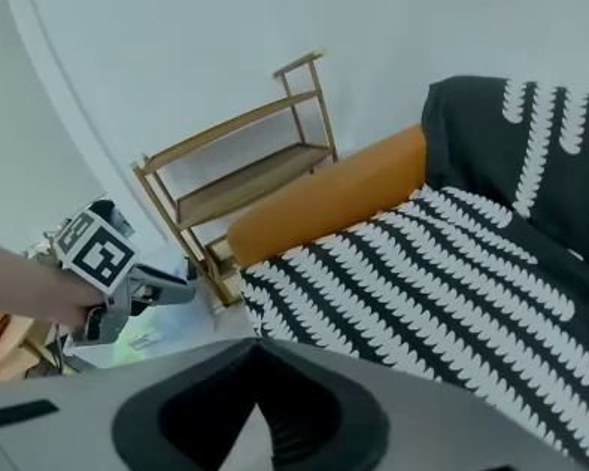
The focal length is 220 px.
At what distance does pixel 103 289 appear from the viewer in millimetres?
189

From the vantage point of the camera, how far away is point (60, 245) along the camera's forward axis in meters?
0.17

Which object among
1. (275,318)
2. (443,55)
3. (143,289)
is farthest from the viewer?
(443,55)

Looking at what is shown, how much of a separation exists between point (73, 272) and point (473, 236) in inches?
25.56

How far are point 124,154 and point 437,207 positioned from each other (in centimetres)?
127.7

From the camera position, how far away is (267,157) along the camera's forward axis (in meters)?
1.09

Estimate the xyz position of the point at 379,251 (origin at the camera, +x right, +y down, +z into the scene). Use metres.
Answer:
(0.162, 0.030, 0.422)

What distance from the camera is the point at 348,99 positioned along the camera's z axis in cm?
82.8

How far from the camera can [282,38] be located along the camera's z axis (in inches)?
33.87

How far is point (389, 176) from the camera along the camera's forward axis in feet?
1.70

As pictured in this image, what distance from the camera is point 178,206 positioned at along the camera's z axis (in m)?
0.93

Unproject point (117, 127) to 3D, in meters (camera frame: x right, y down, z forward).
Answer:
(-0.843, -0.532, 0.825)

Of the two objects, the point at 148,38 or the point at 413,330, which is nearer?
the point at 413,330

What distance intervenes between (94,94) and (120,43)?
27.6 cm

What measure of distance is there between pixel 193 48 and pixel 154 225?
0.95 m

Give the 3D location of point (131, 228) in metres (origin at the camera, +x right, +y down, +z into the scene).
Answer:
(-0.876, -0.036, 1.032)

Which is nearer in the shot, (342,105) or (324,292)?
(324,292)

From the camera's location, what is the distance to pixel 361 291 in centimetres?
38.8

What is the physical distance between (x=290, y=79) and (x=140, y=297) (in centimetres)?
112.2

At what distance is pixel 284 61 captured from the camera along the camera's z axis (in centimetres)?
97.6

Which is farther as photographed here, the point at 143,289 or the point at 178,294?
the point at 178,294

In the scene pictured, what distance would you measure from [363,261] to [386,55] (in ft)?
2.15

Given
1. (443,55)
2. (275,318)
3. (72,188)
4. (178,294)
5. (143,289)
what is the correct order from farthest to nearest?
(72,188)
(443,55)
(275,318)
(178,294)
(143,289)
